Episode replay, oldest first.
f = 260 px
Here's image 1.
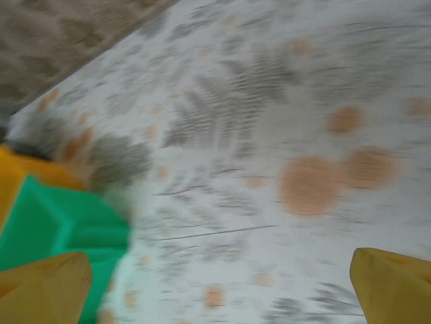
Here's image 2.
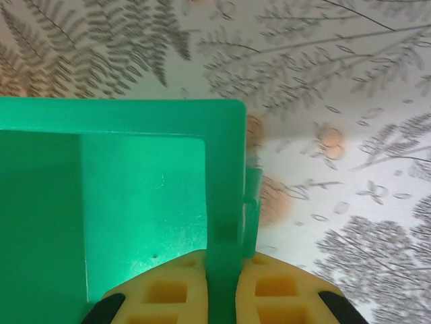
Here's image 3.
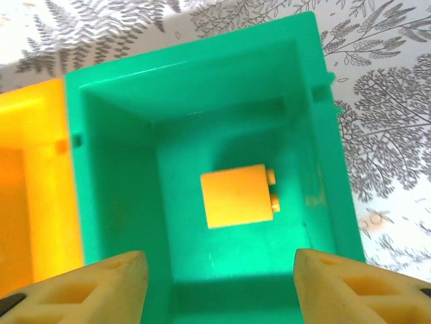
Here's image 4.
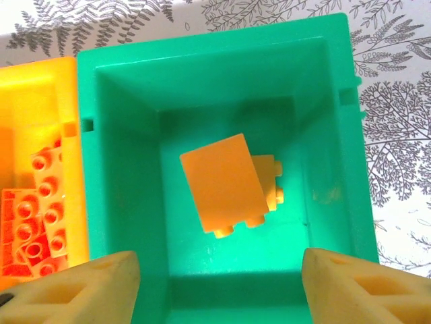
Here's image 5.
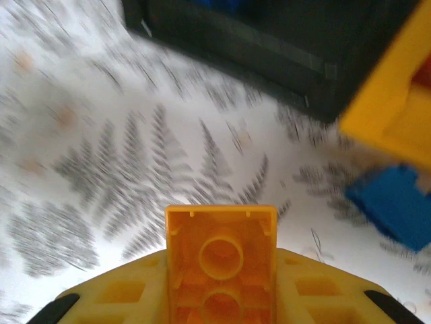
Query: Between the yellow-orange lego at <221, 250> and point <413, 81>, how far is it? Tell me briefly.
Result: Roughly 9 cm in a straight line.
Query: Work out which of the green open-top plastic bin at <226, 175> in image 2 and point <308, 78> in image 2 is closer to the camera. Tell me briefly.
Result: That would be the green open-top plastic bin at <226, 175> in image 2.
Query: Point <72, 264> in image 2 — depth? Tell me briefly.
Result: Roughly 16 cm from the viewpoint.
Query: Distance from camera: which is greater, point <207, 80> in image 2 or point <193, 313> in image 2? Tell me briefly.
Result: Looks like point <207, 80> in image 2.
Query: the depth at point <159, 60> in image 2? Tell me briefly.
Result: 15 cm.
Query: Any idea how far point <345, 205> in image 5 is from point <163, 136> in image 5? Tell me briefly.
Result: Straight line: 11 cm.
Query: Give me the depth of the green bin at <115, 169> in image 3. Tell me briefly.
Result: About 14 cm.
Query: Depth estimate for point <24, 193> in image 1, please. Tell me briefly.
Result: 28 cm from the camera.
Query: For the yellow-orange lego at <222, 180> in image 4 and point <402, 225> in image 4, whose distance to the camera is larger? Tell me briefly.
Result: Point <402, 225> in image 4 lies farther out.
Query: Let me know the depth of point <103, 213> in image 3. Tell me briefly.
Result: It's 12 cm away.
